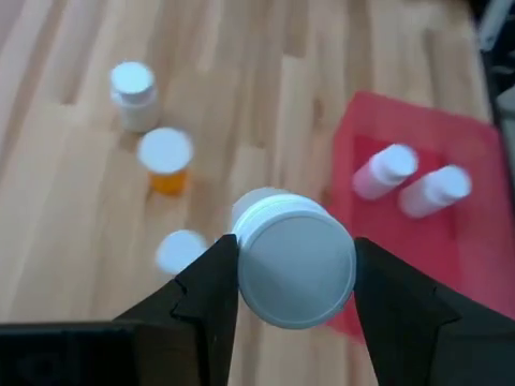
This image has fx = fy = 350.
Q1. Tell me how wide the white cap seen at column 164, row 149 is. Reply in plain English.
A1. I'd estimate 0.047 m.

Q2. How far is the white cap seen at column 164, row 149 from me, looking through this camera? Reply in plain English.
A2. Maybe 0.306 m.

